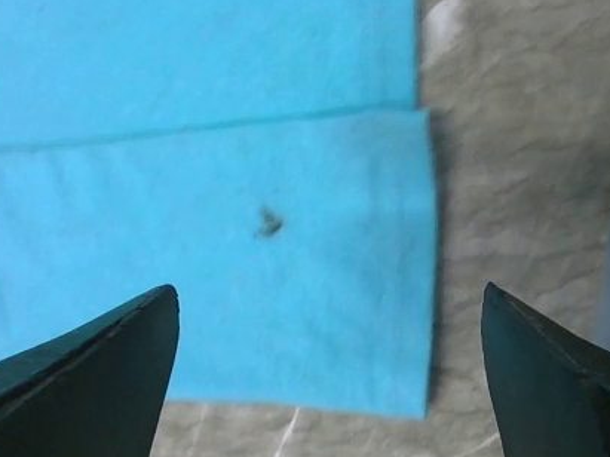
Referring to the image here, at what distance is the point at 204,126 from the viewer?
0.24 m

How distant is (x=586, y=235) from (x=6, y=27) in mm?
244

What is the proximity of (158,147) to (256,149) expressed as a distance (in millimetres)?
42

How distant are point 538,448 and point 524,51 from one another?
14.6 cm

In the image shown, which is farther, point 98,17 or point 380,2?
point 98,17

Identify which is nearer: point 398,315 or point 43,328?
point 398,315

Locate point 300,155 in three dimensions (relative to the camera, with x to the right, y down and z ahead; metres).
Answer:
(-0.001, -0.029, 0.229)

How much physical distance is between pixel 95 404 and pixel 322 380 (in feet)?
0.53

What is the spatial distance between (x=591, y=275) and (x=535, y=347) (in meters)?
0.13

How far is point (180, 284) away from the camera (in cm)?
25.9

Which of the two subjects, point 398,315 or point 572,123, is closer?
point 572,123

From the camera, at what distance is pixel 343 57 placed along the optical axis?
0.21m

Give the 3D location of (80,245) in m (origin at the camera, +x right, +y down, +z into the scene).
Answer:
(-0.099, 0.008, 0.266)

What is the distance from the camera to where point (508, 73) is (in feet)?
0.66

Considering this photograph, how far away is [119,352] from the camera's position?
0.376 ft

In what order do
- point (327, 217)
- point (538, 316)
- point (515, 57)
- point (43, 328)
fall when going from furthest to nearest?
1. point (43, 328)
2. point (327, 217)
3. point (515, 57)
4. point (538, 316)

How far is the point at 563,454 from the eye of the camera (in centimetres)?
8.8

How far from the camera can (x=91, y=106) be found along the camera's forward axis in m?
0.25

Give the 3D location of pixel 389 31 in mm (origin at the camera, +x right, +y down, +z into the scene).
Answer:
(31, -71, 208)

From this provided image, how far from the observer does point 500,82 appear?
0.667ft

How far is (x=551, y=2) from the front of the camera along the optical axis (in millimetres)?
192

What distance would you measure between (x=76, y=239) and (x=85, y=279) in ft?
0.06

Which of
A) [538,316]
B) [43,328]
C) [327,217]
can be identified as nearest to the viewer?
[538,316]
